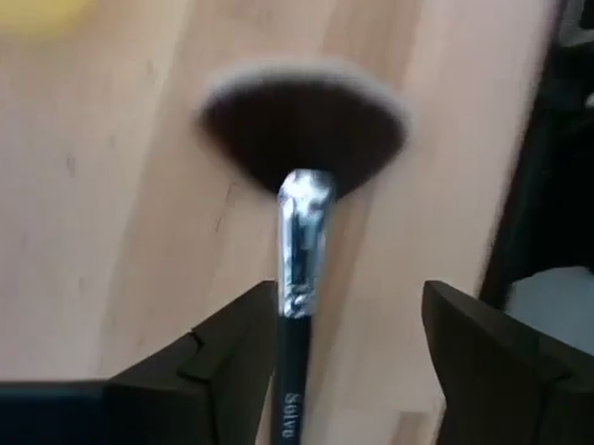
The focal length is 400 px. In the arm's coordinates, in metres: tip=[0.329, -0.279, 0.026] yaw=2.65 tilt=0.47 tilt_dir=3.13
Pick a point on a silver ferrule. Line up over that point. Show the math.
Silver ferrule: pixel (307, 187)
Where the gripper would land: (315, 274)
Error right in the picture ≈ -0.002 m
Error up in the picture ≈ 0.029 m
Picture right, in the arm's axes = (cos(yaw), sin(yaw)) = (cos(2.65), sin(2.65)) = (-0.882, 0.472)
Picture up, in the arm's axes = (-sin(yaw), cos(yaw)) = (-0.472, -0.882)
Move = error right × picture right + error up × picture up = -0.002 × (-0.882, 0.472) + 0.029 × (-0.472, -0.882) = (-0.012, -0.027) m
New position = tip + move = (0.329, -0.279) + (-0.012, -0.027) = (0.317, -0.306) m
Distance to move = √((-0.012)² + (-0.027)²) = 0.030 m
Lined up before moving (within 0.02 m)? 0.030 ≥ 0.02, so no
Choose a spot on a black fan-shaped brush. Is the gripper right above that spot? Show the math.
Black fan-shaped brush: pixel (305, 121)
Where the gripper would land: (315, 274)
Error right in the picture ≈ 0.000 m
Error up in the picture ≈ 0.050 m
Picture right, in the arm's axes = (cos(yaw), sin(yaw)) = (cos(2.65), sin(2.65)) = (-0.882, 0.472)
Picture up, in the arm's axes = (-sin(yaw), cos(yaw)) = (-0.472, -0.882)
Move = error right × picture right + error up × picture up = 0.000 × (-0.882, 0.472) + 0.050 × (-0.472, -0.882) = (-0.024, -0.044) m
New position = tip + move = (0.329, -0.279) + (-0.024, -0.044) = (0.305, -0.323) m
Distance to move = √((-0.024)² + (-0.044)²) = 0.050 m
Lined up (within 0.02 m)? 0.050 ≥ 0.02, so no
